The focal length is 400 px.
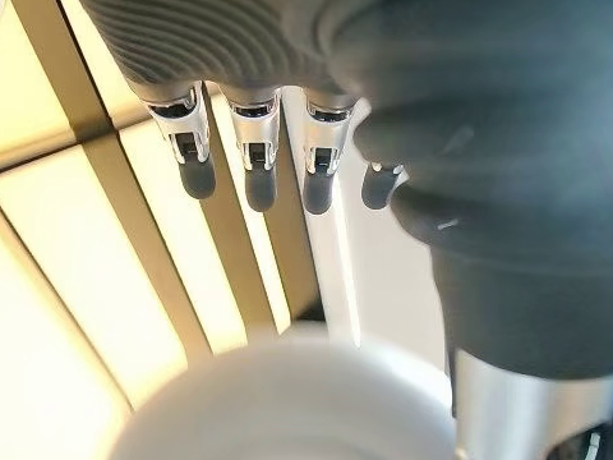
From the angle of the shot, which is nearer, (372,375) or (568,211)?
(568,211)

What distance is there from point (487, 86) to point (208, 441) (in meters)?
0.22

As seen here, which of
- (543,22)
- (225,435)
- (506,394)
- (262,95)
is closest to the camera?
(543,22)

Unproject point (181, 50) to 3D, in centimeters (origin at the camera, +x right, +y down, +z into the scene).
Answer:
(-2.5, -3.6, 8.5)

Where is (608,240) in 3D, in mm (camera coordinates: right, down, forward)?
(42, 2, 59)

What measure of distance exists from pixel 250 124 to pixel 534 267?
0.13 metres

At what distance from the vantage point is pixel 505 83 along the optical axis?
0.180ft

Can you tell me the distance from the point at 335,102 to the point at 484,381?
0.10m

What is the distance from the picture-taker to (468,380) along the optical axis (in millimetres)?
79

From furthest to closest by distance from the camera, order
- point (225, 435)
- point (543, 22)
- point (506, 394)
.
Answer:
point (225, 435), point (506, 394), point (543, 22)

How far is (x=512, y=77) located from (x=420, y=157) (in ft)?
0.05

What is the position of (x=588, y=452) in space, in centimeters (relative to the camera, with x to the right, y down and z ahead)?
(5.2, 4.1, 7.3)

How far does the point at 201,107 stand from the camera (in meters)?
0.14

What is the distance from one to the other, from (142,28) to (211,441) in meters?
0.20

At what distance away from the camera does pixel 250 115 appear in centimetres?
16.2

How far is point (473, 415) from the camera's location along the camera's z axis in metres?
0.08

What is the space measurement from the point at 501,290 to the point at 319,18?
5.0cm

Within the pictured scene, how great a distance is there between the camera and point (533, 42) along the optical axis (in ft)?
0.17

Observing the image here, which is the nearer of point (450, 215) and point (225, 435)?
point (450, 215)

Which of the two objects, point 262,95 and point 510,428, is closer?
point 510,428

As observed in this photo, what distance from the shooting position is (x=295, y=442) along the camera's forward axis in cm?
20.9

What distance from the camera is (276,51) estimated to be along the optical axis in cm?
7.9

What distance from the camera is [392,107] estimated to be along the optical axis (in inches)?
2.53
